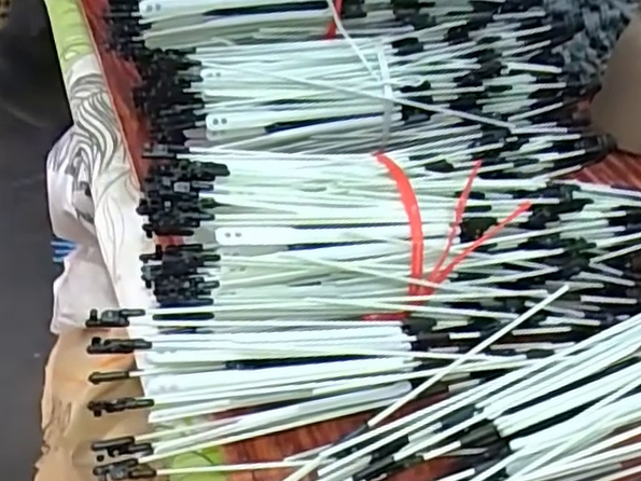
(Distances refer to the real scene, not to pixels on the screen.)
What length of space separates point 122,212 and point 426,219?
0.259m

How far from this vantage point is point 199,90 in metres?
0.517

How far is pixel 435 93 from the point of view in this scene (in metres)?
0.551

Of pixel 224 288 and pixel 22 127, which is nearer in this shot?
pixel 224 288

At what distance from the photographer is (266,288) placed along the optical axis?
0.415 m

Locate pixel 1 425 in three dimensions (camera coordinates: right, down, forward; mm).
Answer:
(-570, 331, 1282)

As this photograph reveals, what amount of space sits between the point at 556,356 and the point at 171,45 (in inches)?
13.40

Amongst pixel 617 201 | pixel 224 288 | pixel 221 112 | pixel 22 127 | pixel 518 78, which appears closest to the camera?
pixel 224 288

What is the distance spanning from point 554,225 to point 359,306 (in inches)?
5.20

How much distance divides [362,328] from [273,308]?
53 mm

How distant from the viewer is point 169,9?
1.690 feet

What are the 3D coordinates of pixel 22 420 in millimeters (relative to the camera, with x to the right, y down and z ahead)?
(-530, 319, 1276)

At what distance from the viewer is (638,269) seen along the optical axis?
512 millimetres

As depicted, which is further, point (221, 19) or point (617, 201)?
point (221, 19)

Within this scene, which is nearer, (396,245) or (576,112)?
(396,245)

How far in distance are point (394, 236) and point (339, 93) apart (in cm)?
15.1

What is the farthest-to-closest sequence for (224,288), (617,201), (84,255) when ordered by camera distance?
(84,255), (617,201), (224,288)

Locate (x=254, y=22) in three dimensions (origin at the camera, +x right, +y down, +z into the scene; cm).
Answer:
(-4.9, -16.3, 54.3)

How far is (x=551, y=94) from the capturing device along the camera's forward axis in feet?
1.846

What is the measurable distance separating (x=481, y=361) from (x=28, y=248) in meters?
1.440

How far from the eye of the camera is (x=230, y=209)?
41.4cm

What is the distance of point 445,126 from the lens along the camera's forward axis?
56.6cm

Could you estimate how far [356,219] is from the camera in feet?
1.408
